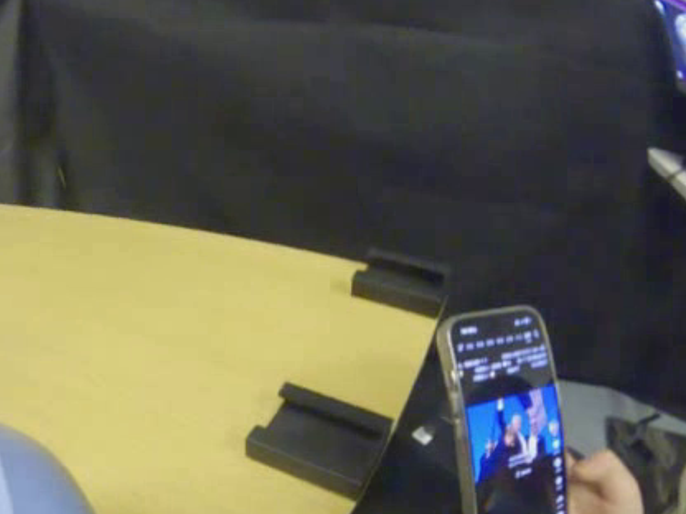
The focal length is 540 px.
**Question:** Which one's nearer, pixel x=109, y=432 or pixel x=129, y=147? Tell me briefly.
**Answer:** Pretty sure it's pixel x=109, y=432.

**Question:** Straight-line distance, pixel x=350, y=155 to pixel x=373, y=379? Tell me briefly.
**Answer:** Looks like 65.8 cm.

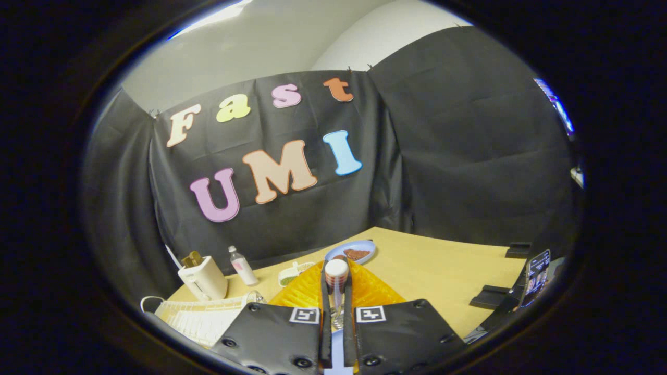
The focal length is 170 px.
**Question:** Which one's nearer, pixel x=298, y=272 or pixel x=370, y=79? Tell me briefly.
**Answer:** Pretty sure it's pixel x=298, y=272.

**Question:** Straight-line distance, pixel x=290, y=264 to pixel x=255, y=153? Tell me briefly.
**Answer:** Looks like 72.4 cm.

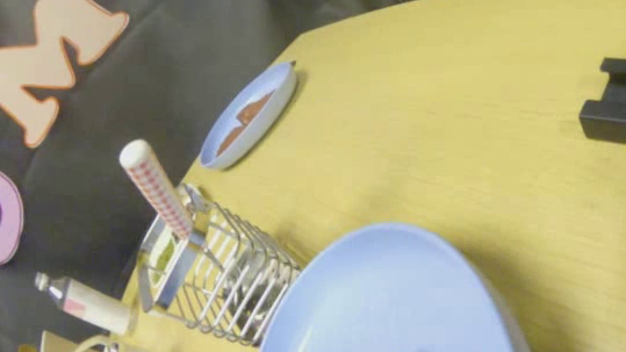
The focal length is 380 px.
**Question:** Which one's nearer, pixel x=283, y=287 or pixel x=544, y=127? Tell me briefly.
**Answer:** Pretty sure it's pixel x=544, y=127.

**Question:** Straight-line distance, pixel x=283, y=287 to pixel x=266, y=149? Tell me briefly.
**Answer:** Looks like 26.7 cm.

